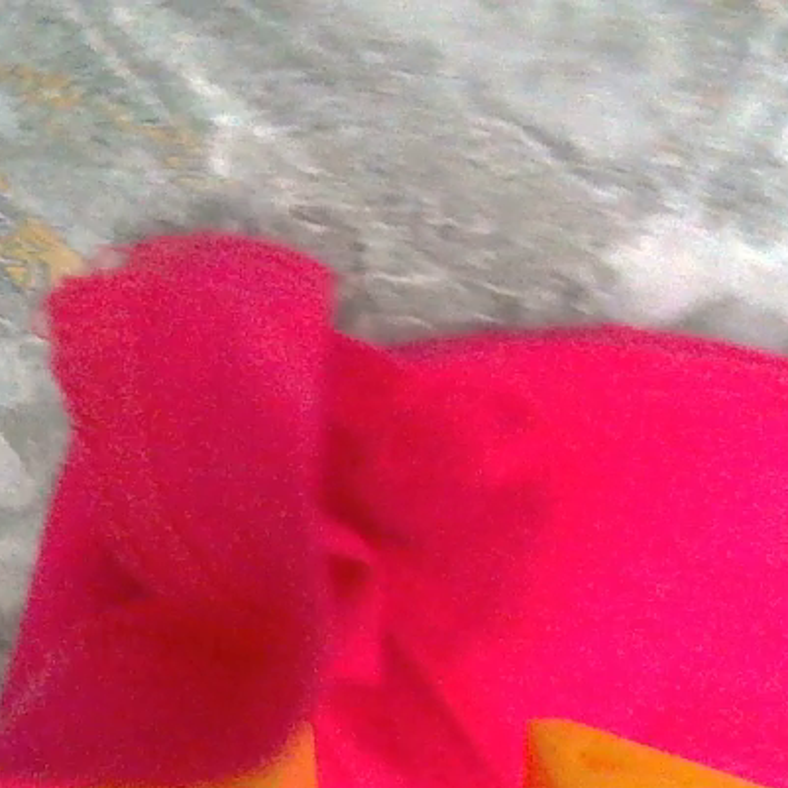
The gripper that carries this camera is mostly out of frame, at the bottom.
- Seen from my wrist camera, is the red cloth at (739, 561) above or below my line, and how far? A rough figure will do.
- I'd say 1 centimetre up.
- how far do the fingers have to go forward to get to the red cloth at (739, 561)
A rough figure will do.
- That'd be 3 centimetres.
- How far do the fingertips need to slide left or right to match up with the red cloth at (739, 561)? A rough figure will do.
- 5 centimetres right or so.
